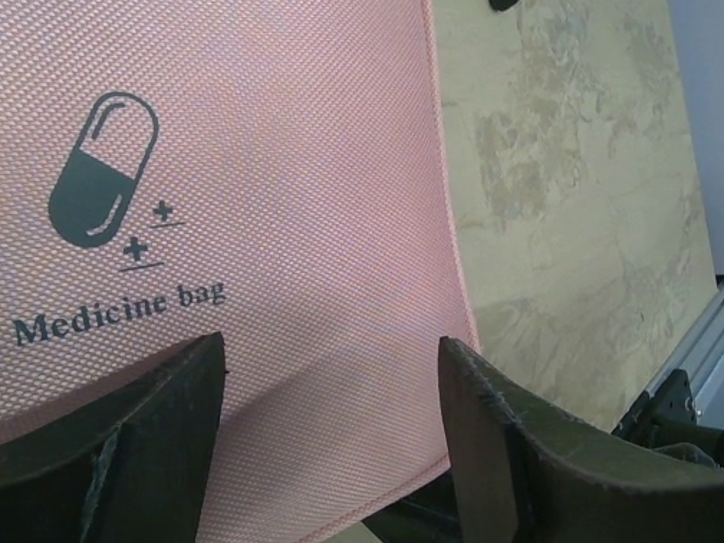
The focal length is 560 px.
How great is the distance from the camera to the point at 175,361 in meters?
0.12

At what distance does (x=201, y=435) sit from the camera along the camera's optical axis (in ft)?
0.42

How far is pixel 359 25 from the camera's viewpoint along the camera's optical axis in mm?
178

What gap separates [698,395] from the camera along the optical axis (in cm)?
61.1

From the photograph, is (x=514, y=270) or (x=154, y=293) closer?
(x=154, y=293)

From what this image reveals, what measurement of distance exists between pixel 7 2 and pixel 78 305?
6.5 centimetres

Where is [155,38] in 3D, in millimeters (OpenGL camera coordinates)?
(-50, 57, -133)

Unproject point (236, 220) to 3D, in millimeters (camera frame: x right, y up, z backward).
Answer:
(-33, 14, -148)

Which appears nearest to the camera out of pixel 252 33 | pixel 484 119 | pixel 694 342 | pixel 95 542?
pixel 95 542

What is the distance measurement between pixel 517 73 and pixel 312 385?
0.33 m

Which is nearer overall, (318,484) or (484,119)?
(318,484)

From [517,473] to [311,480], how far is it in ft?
0.33

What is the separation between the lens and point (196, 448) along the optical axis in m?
0.12

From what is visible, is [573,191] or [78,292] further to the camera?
[573,191]

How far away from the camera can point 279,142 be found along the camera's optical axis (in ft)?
0.52

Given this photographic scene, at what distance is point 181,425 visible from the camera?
4.44 inches

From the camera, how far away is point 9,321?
0.11 metres

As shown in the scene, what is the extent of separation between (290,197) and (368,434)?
80 millimetres

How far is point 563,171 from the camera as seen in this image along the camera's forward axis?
446mm

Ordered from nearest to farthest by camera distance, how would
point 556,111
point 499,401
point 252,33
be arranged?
1. point 499,401
2. point 252,33
3. point 556,111

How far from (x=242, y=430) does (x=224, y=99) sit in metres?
0.09

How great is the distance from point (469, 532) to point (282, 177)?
101 millimetres

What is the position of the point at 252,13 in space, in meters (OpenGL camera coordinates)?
(-0.030, 0.071, -0.151)
